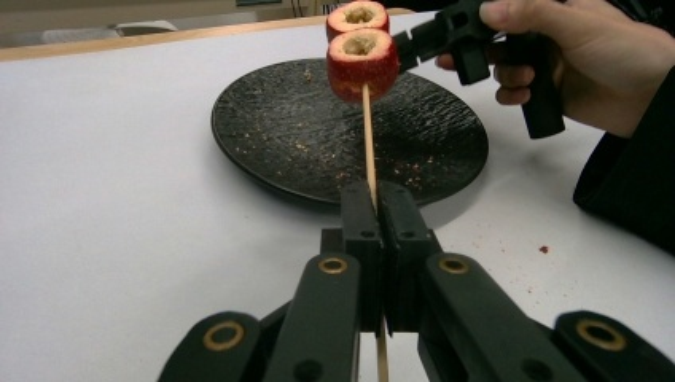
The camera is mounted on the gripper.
<question>What's the camera's distance to the black round plate seen at x=271, y=144, in cm? Answer in JSON.</question>
<answer>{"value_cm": 24.6}</answer>
<question>How much farther into the scene does the spot at x=255, y=198 lie than the spot at x=534, y=325, in cm? Answer in JSON.</question>
<answer>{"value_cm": 16.7}</answer>
<question>Say whether the spot at x=347, y=18 is located less than 10 cm from the camera that shot this. Answer in JSON.</question>
<answer>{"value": false}</answer>
